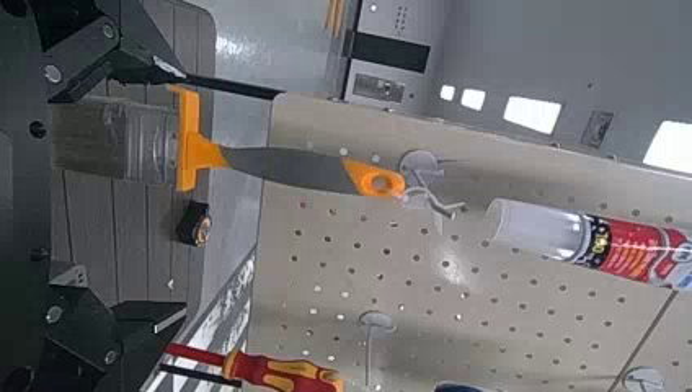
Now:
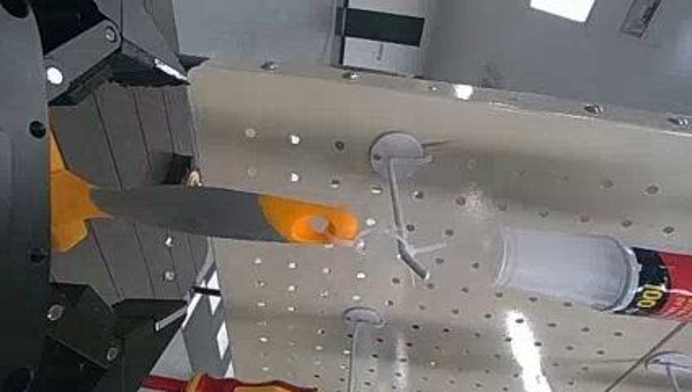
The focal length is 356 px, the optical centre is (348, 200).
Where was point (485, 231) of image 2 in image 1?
[482, 236]
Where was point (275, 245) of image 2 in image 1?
[311, 244]
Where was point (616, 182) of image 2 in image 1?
[576, 199]
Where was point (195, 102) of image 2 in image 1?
[275, 116]
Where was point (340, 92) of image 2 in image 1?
[380, 118]
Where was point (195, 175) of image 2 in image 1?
[206, 222]
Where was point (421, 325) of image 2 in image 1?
[426, 334]
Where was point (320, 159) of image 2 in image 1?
hidden
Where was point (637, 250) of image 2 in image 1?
[589, 214]
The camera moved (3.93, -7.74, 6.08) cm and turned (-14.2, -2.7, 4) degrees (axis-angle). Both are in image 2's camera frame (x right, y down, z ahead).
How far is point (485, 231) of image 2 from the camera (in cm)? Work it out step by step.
Match in image 1: (482, 236)
Lens distortion: small
Corrected for the turn = (482, 236) rotated by (14.2, 2.7, -4) degrees = (502, 137)
Shift in y = 137 - 231 = -94 px
Pixels from centre = 137 - 200 = -63 px
Depth = (focal length * move down - pixels from centre * move ahead) / shift = (356 * (-7.74) - (-63) * 6.08) / (-94) = (-2755.44 - (-383.04)) / (-94) = -2372.4 / (-94) = 25.2 cm
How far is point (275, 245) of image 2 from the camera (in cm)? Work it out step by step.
Match in image 1: (311, 244)
Lens distortion: small
Corrected for the turn = (311, 244) rotated by (14.2, 2.7, -4) degrees = (328, 157)
Shift in y = 157 - 245 = -88 px
Pixels from centre = 157 - 200 = -43 px
Depth = (focal length * move down - pixels from centre * move ahead) / shift = (356 * (-7.74) - (-43) * 6.08) / (-88) = (-2755.44 - (-261.44)) / (-88) = -2494 / (-88) = 28.3 cm
